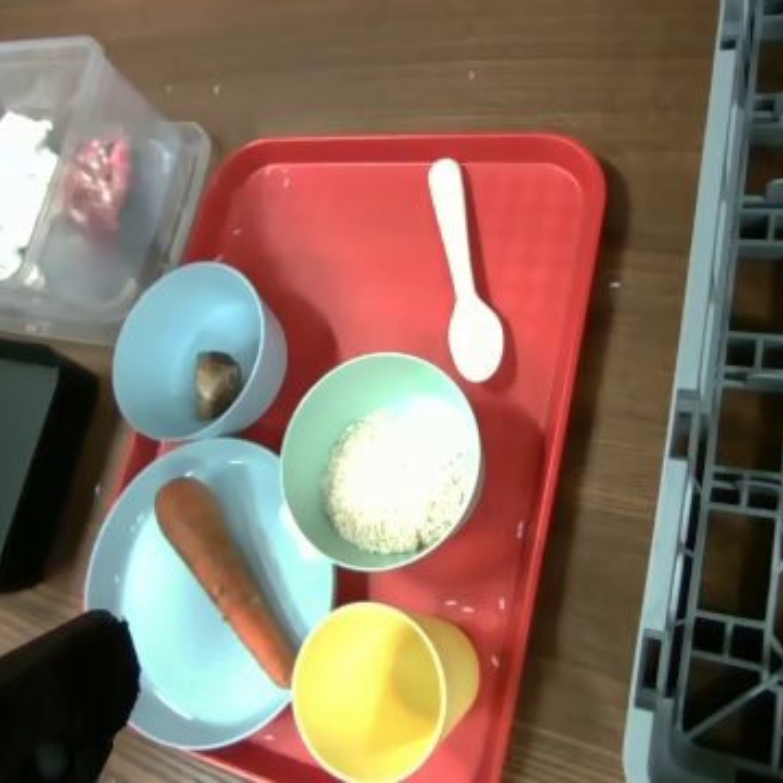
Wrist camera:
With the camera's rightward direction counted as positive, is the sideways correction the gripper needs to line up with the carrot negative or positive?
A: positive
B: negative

B: negative

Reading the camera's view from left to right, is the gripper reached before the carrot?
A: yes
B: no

B: no

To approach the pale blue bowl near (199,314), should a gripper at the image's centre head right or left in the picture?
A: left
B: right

A: left

